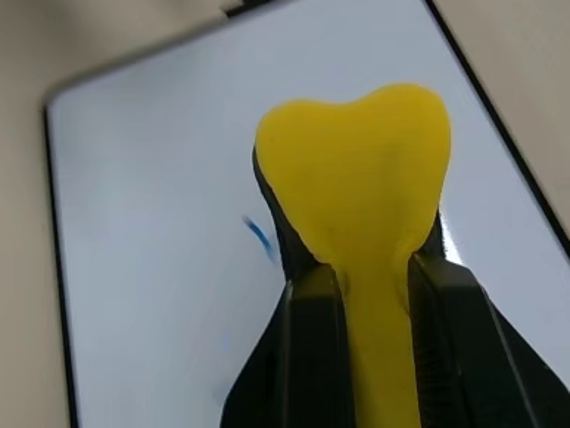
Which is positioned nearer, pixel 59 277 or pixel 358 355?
pixel 358 355

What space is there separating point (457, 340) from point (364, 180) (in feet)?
0.137

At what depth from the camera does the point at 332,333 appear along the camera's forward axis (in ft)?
0.237

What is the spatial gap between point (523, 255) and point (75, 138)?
0.679ft

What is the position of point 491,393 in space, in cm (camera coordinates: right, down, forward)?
(2.3, 2.0, 6.3)

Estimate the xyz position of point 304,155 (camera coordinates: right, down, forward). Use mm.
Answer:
(4, -11, 106)

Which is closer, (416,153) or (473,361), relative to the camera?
(473,361)

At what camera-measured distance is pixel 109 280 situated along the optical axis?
247 mm

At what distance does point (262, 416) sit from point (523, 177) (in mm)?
185

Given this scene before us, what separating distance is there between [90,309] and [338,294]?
184 millimetres

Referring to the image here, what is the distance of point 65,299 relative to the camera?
24.9 cm

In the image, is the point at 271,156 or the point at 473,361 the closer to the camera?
the point at 473,361

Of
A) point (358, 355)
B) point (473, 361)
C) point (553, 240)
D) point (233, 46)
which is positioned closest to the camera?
point (473, 361)

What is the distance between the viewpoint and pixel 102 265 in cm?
25.1

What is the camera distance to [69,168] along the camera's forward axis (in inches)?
10.86

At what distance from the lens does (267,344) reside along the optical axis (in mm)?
76

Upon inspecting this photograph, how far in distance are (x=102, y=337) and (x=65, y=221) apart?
0.059 m

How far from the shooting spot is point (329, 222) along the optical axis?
0.104 metres

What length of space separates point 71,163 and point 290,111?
0.197m

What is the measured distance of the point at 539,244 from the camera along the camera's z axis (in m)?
0.208

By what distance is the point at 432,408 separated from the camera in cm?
7.5

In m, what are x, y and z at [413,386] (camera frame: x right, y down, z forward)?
(0.021, 0.028, 0.094)

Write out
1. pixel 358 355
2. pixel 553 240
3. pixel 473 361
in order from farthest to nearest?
pixel 553 240, pixel 358 355, pixel 473 361
